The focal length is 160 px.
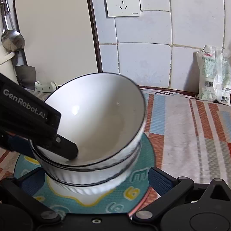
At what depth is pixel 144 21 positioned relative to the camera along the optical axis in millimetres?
366

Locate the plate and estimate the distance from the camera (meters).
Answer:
(120, 200), 0.168 meters

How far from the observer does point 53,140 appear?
12.5 cm

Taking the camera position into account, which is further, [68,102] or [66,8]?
[66,8]

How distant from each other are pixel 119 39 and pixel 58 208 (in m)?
0.418

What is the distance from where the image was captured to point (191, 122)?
32.2 cm

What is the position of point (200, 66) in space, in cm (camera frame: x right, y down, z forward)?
(22.9, -13.5, 37.5)

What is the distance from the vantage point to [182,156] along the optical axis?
24.9cm

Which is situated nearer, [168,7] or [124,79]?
[124,79]

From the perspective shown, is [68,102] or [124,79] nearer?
[124,79]

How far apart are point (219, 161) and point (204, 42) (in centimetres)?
30.1

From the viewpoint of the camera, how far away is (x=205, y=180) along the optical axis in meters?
0.207

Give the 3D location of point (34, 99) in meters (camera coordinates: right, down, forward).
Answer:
(-0.052, -0.011, 0.093)

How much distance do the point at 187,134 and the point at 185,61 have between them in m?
0.221

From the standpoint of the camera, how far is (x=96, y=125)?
0.578 feet

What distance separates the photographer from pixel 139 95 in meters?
0.152

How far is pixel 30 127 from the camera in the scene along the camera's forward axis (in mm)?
95

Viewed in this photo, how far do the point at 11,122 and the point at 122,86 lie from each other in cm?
11.0
